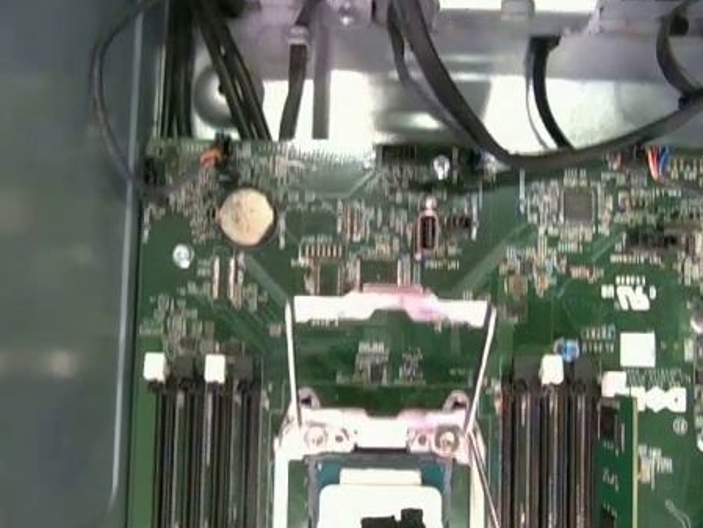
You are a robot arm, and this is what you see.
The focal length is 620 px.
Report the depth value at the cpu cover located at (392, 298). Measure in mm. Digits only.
227
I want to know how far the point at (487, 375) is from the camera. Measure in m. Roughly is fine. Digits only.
0.22
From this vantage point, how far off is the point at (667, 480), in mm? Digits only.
221
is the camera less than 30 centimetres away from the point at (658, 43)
Yes
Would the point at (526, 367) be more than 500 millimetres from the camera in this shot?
No
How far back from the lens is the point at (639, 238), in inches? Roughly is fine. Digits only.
9
